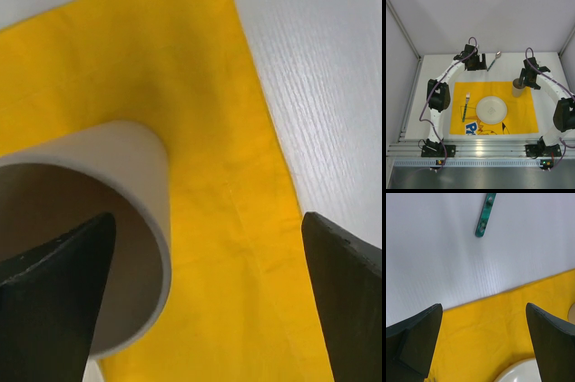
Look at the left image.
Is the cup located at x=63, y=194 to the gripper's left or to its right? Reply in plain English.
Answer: Measured against the claw, the cup located at x=63, y=194 lies left.
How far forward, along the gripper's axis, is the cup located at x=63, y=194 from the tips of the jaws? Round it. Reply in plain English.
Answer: Along the gripper's pointing direction, the cup located at x=63, y=194 lies ahead of the fingertips by 4 centimetres.
